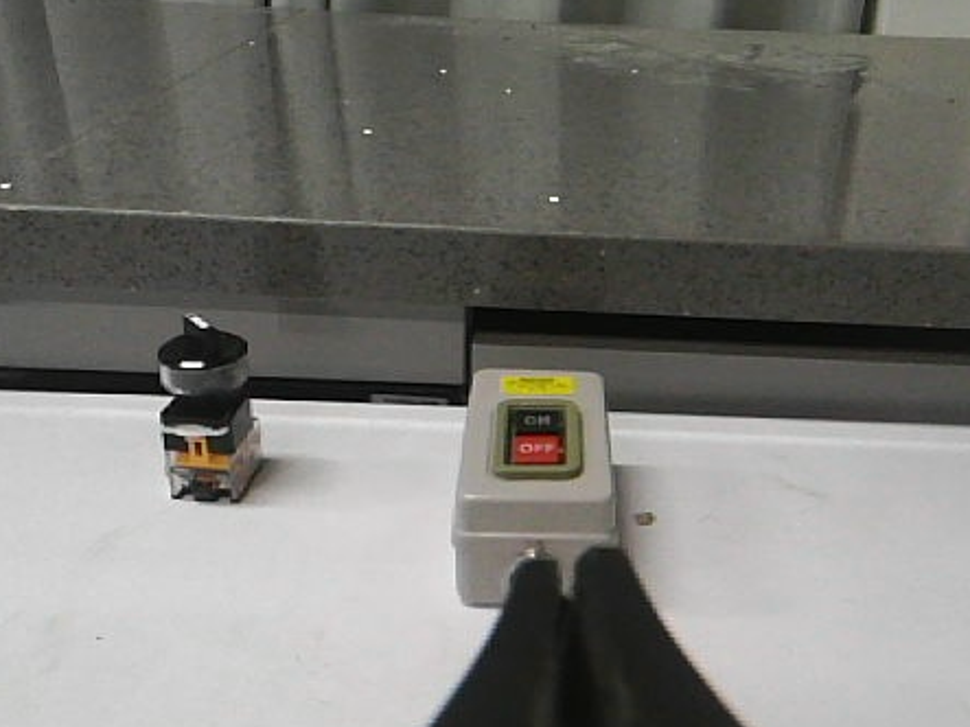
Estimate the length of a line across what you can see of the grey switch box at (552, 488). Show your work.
Real size ≈ 5.5 cm
Edges: (458, 488), (611, 488)
Size in the image = 611 - 458 = 153 px
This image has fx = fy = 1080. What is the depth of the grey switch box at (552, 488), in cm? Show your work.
Distance = focal length * real size / size in the image = 1080 * 5.5 / 153 = 38.8 cm
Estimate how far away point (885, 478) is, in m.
0.497
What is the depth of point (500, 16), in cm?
110.8
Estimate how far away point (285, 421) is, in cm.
52.0
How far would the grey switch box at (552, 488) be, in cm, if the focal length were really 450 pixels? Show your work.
Distance = focal length * real size / size in the image = 450 * 5.5 / 153 = 16.2 cm
